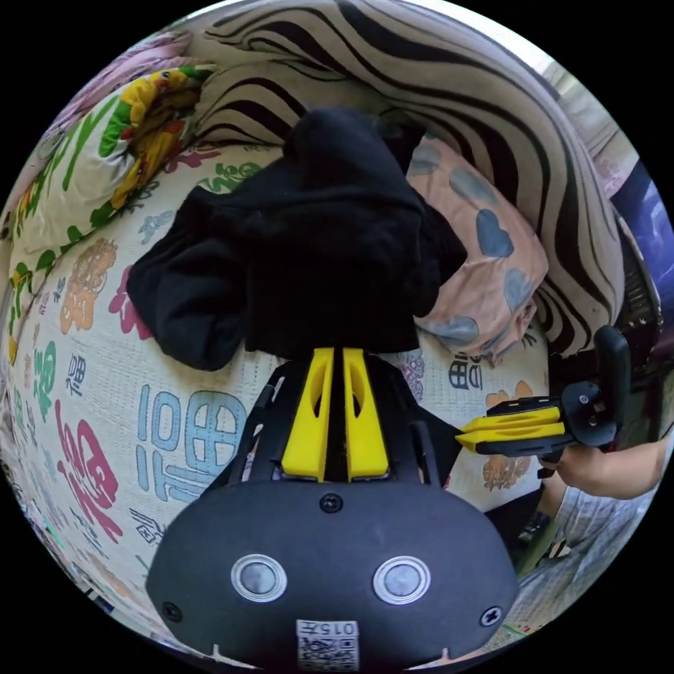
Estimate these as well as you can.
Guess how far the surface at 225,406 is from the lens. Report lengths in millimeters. Approx. 193 mm.
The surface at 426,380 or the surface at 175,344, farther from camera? The surface at 426,380.
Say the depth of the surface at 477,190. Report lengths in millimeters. Approx. 193 mm.
